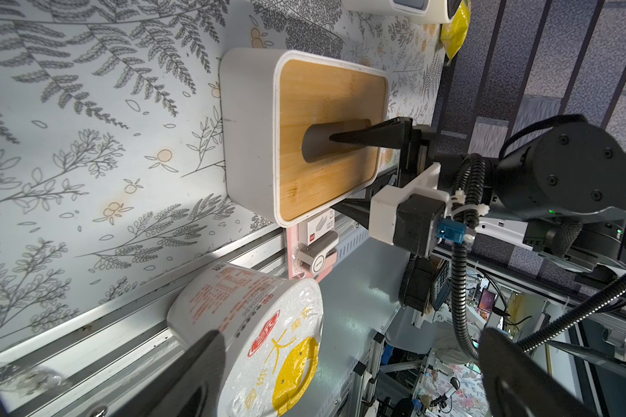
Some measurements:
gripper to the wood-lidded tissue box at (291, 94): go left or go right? left
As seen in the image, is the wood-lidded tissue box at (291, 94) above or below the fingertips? above
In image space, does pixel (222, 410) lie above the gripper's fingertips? no
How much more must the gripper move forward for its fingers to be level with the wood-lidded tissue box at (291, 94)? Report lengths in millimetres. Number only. 127
